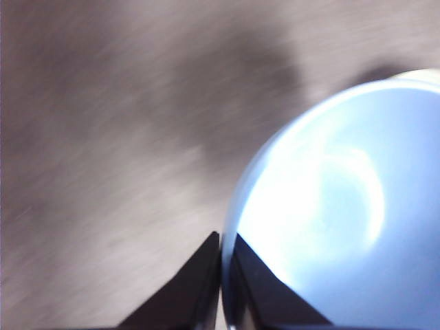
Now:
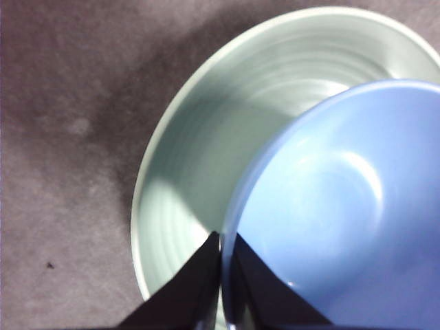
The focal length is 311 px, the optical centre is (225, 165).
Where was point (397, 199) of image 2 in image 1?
out of view
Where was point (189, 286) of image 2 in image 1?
on the gripper
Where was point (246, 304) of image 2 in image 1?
on the gripper
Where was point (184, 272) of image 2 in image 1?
on the gripper
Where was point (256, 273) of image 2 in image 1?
on the gripper
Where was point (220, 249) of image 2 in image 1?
on the gripper
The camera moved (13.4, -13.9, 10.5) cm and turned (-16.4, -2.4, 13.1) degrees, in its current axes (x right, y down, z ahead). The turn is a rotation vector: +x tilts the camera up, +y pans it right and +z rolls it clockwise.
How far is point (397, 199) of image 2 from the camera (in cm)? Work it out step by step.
Same point in image 1: out of view, so can't triangulate
Depth by eye ≈ 17.1 cm
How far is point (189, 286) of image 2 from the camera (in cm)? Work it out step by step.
Same point in image 1: it moves with the camera, so can't triangulate
Depth by eye ≈ 8.2 cm
